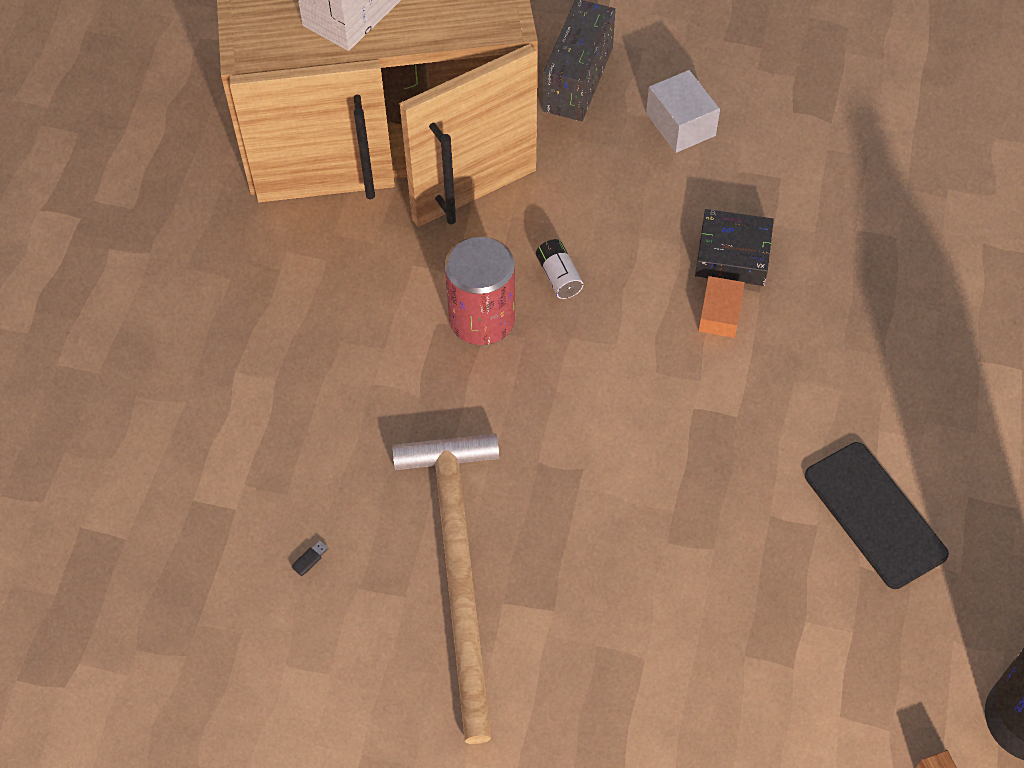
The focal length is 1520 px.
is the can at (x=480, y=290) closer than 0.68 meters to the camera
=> No.
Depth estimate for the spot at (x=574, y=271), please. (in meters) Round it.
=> 1.7
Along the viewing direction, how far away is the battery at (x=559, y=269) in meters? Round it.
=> 1.7
